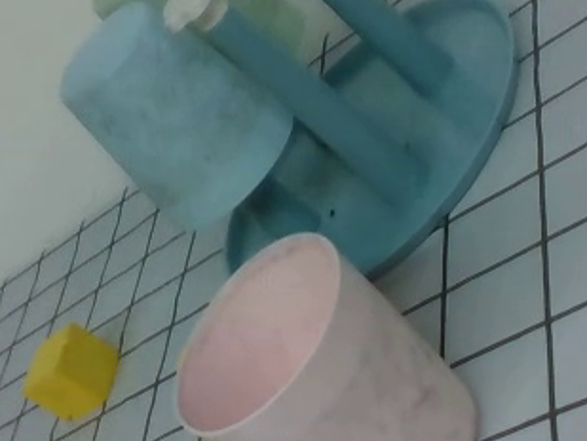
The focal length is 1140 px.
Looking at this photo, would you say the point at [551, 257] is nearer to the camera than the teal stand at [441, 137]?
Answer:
yes
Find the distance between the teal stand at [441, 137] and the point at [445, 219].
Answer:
5.5cm
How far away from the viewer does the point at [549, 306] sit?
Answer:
42.6cm
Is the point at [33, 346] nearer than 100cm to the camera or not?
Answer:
yes
